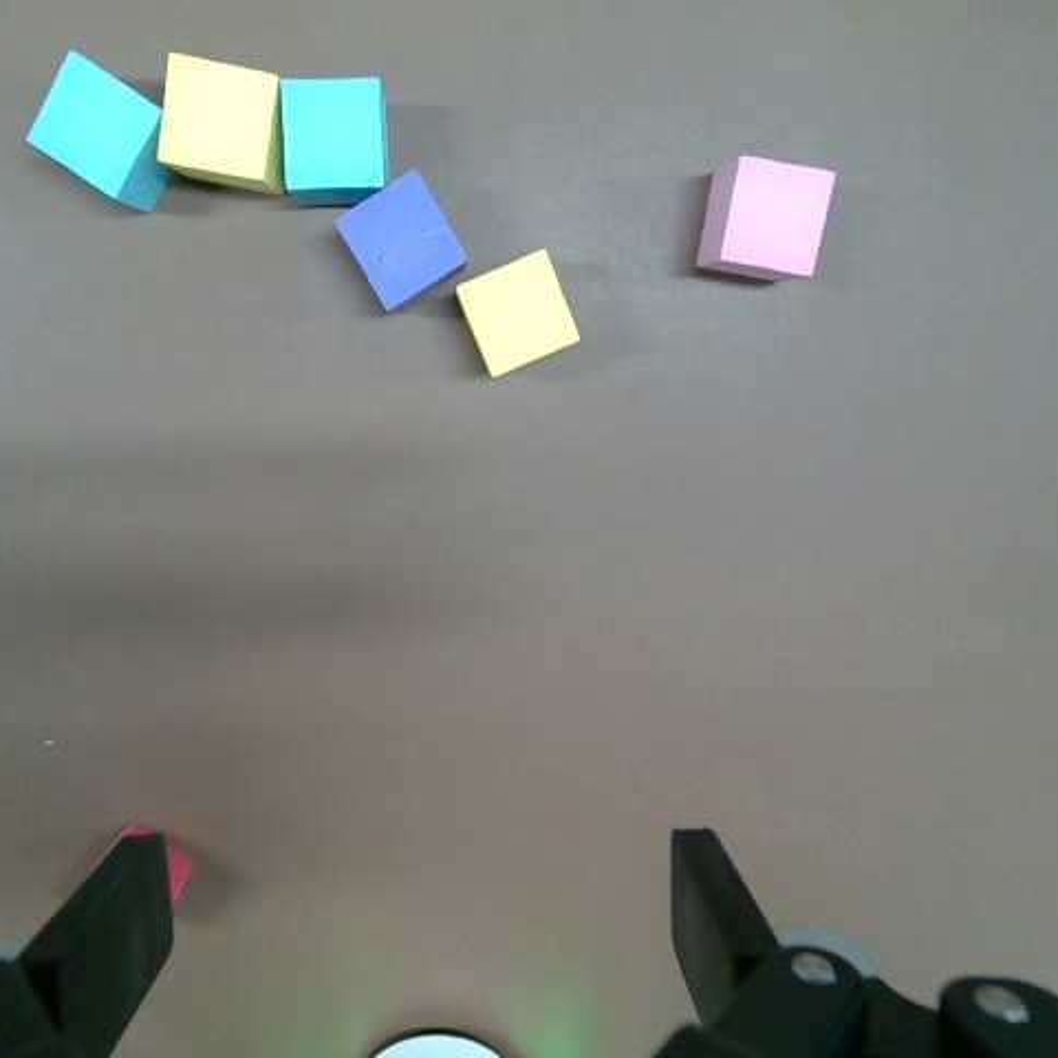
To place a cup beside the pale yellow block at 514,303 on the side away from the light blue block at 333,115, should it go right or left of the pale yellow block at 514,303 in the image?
right
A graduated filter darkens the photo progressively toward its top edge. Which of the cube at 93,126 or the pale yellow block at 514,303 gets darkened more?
the cube
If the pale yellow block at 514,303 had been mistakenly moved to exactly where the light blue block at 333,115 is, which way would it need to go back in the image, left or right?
right
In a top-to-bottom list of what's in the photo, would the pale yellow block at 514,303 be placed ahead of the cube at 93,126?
no
